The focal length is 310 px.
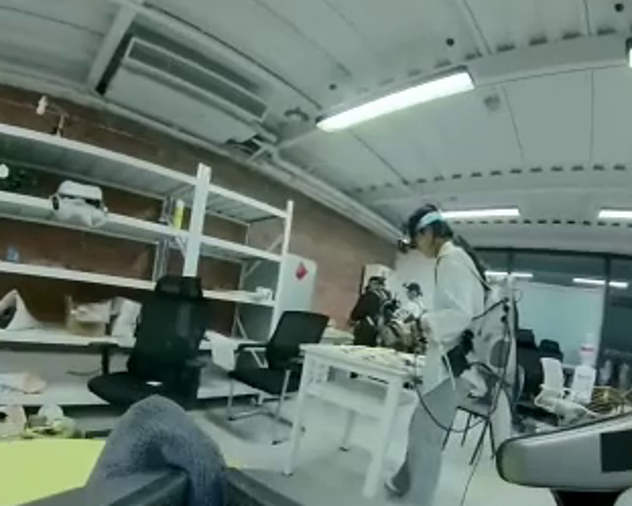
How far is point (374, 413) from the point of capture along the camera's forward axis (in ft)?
5.010

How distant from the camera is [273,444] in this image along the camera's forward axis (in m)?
2.025

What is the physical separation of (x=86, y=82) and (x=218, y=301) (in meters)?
2.618

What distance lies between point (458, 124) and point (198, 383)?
3444 mm

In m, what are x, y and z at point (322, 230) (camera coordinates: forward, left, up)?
(4.899, -0.096, 0.340)

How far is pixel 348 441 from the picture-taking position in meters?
2.266

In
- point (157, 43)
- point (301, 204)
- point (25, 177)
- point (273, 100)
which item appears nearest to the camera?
point (25, 177)

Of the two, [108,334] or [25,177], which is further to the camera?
[108,334]

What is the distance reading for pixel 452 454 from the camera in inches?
99.35

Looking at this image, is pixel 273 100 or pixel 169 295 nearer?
pixel 169 295

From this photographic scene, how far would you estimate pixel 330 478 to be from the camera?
67.93 inches

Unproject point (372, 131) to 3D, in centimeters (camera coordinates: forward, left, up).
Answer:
(361.2, -67.0, 135.6)

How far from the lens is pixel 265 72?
100.22 inches

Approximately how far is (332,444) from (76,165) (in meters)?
3.077

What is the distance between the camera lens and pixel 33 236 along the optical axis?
179.9 cm

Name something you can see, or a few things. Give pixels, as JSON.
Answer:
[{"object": "cloth", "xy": [157, 431]}]

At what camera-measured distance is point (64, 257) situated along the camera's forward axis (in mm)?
1990

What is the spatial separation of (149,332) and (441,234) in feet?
6.227
